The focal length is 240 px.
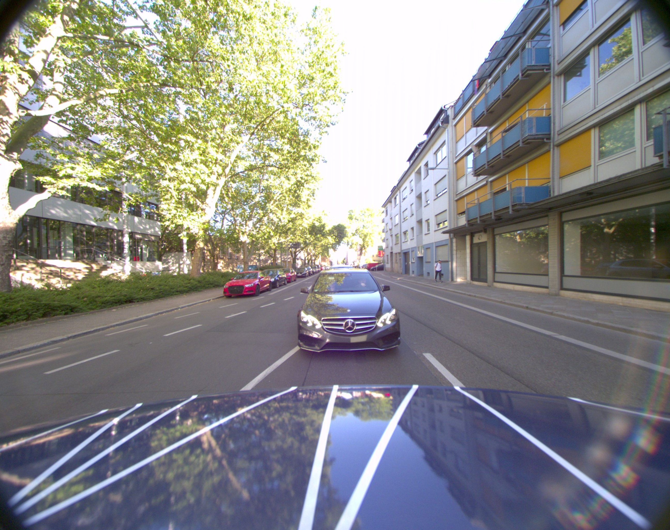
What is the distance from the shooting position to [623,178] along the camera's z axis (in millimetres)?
7235

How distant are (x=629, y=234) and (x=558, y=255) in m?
8.56

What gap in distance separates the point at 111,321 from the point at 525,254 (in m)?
19.0

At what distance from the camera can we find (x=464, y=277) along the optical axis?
17.4 metres

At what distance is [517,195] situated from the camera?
9.52 meters

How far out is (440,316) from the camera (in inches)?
295

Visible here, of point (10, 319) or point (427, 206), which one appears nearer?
point (10, 319)

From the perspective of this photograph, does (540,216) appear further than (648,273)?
No

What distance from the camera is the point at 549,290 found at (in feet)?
32.2

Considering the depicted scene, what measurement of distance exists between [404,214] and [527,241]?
63.9 ft

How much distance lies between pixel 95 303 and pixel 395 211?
3428 cm

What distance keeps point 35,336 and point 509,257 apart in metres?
19.1

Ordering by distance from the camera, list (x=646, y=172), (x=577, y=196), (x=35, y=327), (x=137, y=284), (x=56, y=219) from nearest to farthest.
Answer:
(x=646, y=172)
(x=35, y=327)
(x=577, y=196)
(x=137, y=284)
(x=56, y=219)

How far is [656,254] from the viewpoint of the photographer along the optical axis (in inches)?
590

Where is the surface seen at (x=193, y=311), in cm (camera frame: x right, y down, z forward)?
(-589, 183, 971)

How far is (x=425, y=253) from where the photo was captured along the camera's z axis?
2383cm

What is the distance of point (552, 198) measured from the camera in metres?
9.36

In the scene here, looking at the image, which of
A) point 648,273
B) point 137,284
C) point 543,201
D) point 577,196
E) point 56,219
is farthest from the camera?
point 56,219

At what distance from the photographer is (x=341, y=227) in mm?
49758

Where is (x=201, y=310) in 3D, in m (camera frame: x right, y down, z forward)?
(-5.59, 1.79, 9.77)

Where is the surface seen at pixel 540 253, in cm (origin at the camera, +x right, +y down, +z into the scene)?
(1148, -81, 1322)

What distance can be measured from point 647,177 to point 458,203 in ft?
38.0

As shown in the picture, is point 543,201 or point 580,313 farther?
point 543,201
